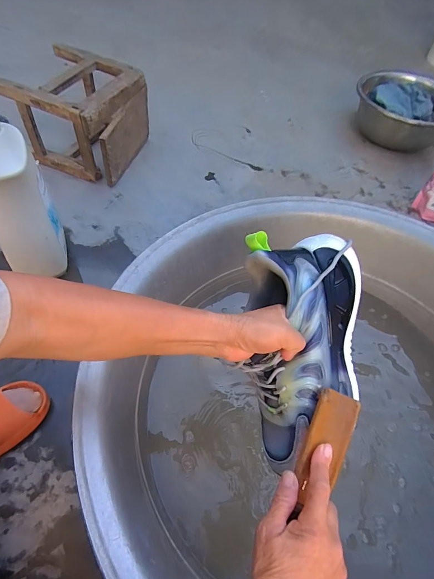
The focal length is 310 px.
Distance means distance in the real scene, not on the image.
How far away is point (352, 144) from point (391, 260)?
73.1cm

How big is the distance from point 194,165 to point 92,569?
1.051m

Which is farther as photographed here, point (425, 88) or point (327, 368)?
point (425, 88)

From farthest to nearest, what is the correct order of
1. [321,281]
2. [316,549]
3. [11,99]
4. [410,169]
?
[410,169] → [11,99] → [321,281] → [316,549]

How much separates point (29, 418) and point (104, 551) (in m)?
0.325

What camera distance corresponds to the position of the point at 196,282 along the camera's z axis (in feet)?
1.954

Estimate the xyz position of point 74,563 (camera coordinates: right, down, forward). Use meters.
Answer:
(-0.215, 0.415, 0.399)

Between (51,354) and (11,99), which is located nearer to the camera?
(51,354)

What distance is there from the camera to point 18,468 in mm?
469

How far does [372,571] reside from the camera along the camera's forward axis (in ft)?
1.235

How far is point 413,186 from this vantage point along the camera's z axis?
113.2 cm

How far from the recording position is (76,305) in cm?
27.1

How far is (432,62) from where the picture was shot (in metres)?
1.801

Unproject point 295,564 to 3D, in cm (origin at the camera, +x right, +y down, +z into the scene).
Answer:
(6.6, 23.1, 22.7)

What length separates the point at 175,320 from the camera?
307mm

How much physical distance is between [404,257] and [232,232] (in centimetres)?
34.6

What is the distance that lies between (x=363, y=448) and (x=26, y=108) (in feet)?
3.488

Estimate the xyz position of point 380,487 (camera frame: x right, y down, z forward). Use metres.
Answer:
(0.254, 0.312, 0.450)

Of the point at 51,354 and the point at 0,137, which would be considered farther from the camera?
the point at 0,137

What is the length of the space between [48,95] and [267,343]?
0.841 metres

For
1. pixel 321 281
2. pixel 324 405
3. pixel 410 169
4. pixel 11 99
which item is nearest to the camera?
pixel 324 405

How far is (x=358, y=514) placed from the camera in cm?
42.0

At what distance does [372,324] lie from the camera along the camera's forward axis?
65.3 centimetres
